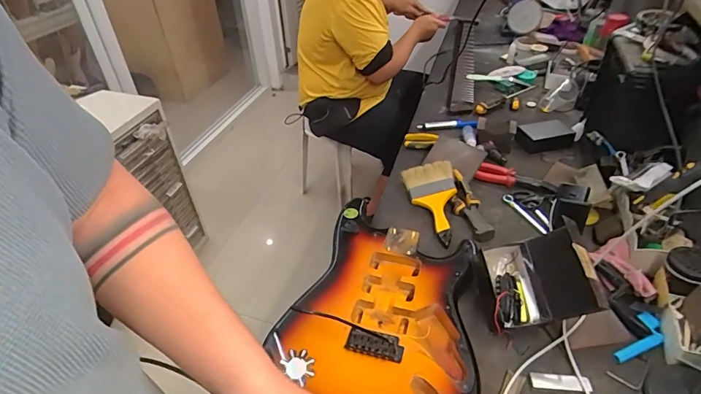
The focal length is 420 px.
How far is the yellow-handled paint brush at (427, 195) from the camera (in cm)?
89.4
